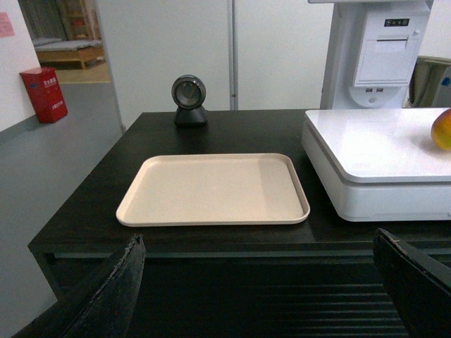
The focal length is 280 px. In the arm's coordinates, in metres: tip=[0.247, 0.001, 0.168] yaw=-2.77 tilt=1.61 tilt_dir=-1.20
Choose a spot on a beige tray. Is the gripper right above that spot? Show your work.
Beige tray: pixel (229, 189)
Spot straight below the gripper: below the picture
Offset right in the picture ≈ -0.012 m
Offset up in the picture ≈ 0.356 m
Picture right, in the arm's axes = (cos(yaw), sin(yaw)) = (cos(-2.77), sin(-2.77)) = (-0.932, -0.363)
Picture up, in the arm's axes = (-sin(yaw), cos(yaw)) = (0.363, -0.932)
Move = offset right × picture right + offset up × picture up = -0.012 × (-0.932, -0.363) + 0.356 × (0.363, -0.932) = (0.140, -0.327) m
New position = tip + move = (0.247, 0.001) + (0.140, -0.327) = (0.387, -0.326) m
Distance to move = √(0.140² + (-0.327)²) = 0.356 m
Lined up (within 0.02 m)? 0.356 ≥ 0.02, so no
